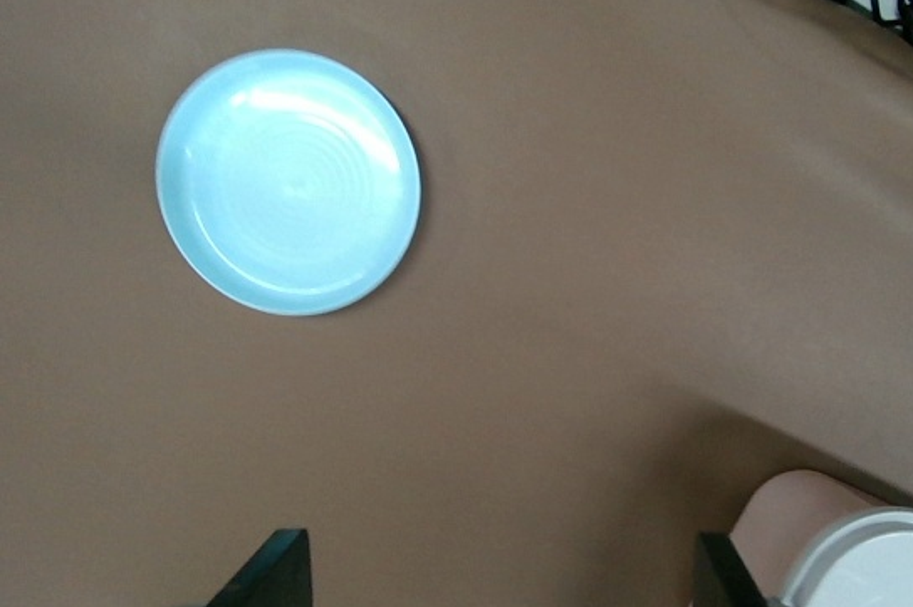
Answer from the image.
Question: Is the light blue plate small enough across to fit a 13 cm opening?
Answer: no

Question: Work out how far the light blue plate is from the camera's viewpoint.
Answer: About 48 cm from the camera.

